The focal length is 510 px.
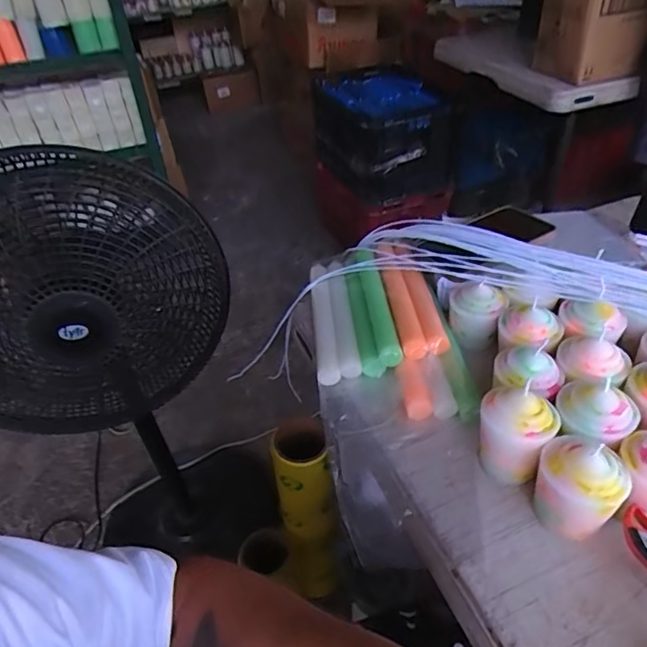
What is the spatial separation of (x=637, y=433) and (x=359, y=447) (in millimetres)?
217

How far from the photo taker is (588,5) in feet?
3.507

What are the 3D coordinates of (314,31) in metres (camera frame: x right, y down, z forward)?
(-0.036, -1.143, 1.993)

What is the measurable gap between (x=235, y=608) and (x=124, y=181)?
0.554 m

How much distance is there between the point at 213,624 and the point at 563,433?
27.6 centimetres

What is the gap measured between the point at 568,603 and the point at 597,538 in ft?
0.191

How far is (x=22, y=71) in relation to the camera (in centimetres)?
151.9

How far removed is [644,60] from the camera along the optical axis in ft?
3.819

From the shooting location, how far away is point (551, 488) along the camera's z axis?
0.357 metres

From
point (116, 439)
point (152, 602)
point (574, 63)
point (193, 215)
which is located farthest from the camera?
point (116, 439)

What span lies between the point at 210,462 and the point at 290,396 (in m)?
0.268

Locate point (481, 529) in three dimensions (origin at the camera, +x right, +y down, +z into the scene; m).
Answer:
(0.119, 0.155, 0.384)

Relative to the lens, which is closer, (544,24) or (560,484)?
(560,484)

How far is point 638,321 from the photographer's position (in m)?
0.467

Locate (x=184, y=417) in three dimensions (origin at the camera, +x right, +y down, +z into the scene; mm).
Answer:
(-397, 267, 1450)

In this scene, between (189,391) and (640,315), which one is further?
(189,391)

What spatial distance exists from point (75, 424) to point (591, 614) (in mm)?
718

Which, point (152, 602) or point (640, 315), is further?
point (640, 315)

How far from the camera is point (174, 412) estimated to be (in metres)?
1.455

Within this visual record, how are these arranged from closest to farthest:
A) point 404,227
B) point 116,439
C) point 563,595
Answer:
point 563,595 → point 404,227 → point 116,439

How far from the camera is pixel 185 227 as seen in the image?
70.2 cm

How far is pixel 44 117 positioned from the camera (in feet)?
5.690

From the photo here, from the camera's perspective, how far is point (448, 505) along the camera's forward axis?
0.400 meters
